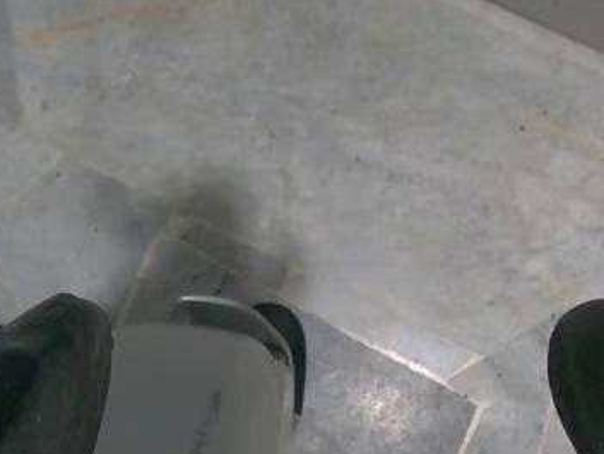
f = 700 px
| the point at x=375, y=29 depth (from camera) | 651 mm |
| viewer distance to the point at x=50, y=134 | 646 mm |
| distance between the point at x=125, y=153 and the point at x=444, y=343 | 335 mm |
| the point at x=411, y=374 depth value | 605 mm |
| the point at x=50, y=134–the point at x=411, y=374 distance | 396 mm |
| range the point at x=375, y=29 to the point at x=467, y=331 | 284 mm |
